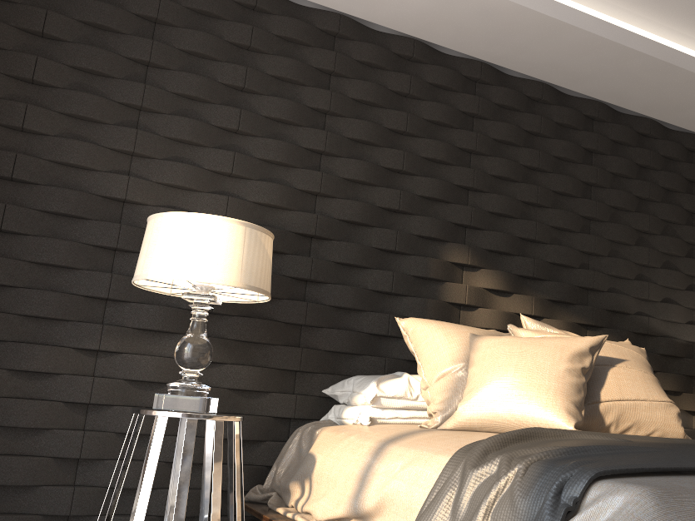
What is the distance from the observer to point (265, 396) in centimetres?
314

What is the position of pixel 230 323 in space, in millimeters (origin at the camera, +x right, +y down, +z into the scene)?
(-484, 261, 3124)

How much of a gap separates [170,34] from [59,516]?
6.44ft

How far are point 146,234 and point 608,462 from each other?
168 cm

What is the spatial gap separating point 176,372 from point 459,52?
218cm

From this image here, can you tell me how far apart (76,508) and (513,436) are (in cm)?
175

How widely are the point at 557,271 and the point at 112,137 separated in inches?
89.1

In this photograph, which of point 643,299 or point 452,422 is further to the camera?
point 643,299

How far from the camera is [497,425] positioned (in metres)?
2.39

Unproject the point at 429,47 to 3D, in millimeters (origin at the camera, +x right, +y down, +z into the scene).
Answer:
(422, -1085, 3696)

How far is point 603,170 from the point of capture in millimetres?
4011

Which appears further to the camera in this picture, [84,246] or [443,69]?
[443,69]

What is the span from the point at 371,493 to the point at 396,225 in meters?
1.58

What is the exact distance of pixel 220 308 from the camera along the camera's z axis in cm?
310

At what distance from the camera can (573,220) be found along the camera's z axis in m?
3.87

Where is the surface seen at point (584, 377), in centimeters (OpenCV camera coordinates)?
(81, 40, 244)

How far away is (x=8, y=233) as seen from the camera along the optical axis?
9.46 feet

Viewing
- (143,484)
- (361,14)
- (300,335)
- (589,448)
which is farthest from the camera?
(361,14)

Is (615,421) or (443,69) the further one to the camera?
(443,69)

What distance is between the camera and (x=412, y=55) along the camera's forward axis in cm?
363

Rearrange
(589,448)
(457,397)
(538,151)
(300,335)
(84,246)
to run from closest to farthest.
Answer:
(589,448)
(457,397)
(84,246)
(300,335)
(538,151)

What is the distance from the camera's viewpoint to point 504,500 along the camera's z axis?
5.22 feet

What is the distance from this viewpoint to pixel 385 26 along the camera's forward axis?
141 inches
